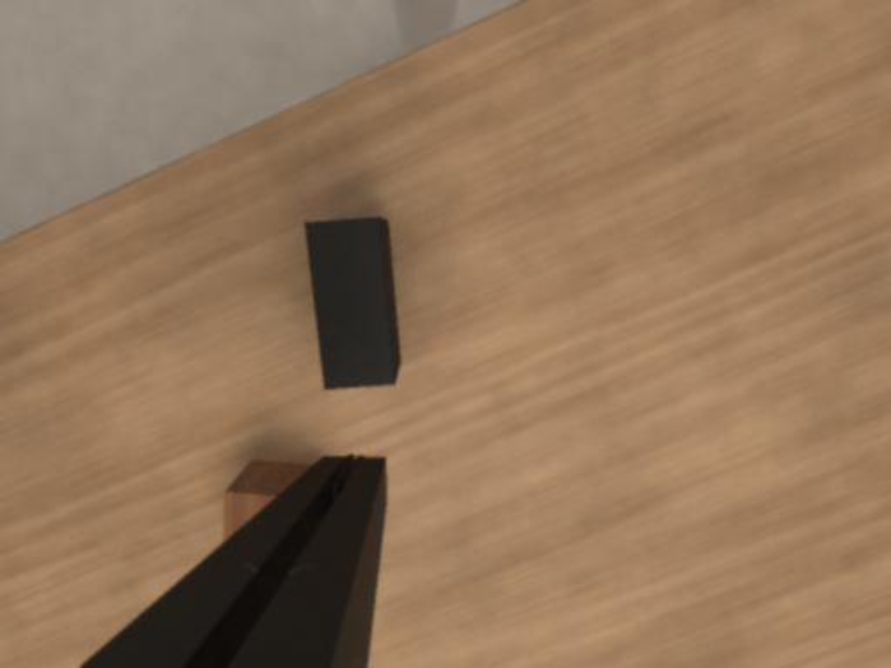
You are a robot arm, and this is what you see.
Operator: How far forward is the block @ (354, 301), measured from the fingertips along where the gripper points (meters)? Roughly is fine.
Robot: 0.04
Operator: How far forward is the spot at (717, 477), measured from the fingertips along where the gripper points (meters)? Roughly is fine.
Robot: 0.09
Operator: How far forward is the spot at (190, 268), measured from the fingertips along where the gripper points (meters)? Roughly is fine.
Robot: 0.08
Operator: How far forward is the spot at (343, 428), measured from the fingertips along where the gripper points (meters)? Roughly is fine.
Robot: 0.08
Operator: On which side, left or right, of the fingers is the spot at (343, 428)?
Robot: left
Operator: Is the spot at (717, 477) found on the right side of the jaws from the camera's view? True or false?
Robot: true
